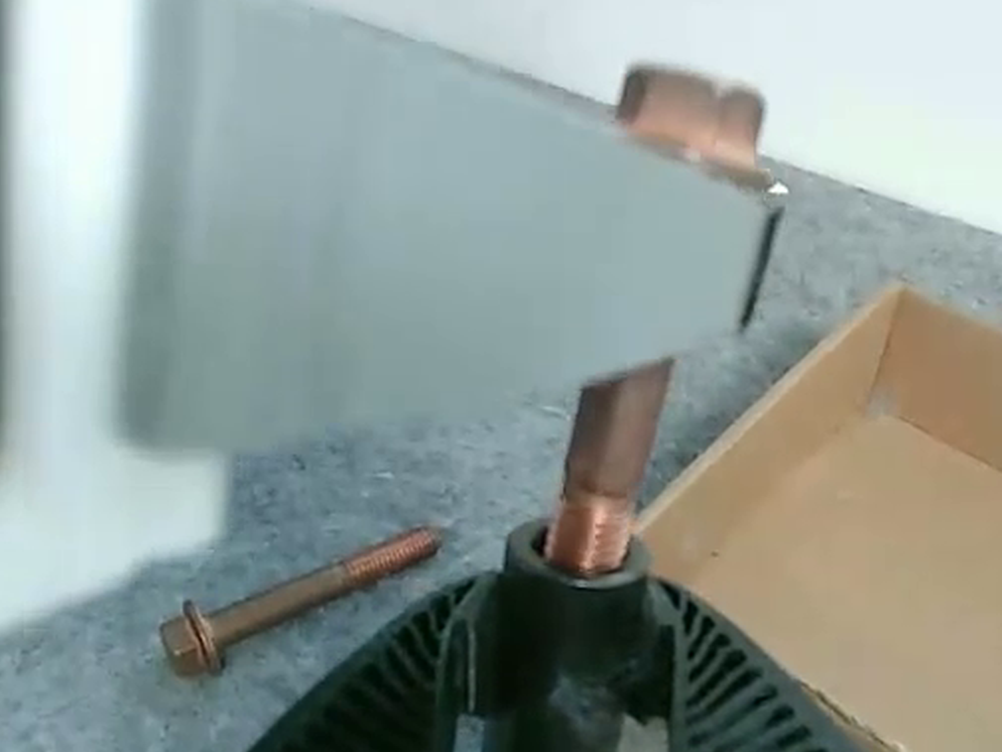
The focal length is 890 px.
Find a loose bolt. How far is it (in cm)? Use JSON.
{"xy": [296, 600], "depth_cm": 24.1}
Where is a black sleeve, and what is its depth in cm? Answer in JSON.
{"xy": [564, 645], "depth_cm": 10.9}
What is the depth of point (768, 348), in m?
0.364
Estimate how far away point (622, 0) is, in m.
0.479
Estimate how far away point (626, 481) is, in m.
0.104
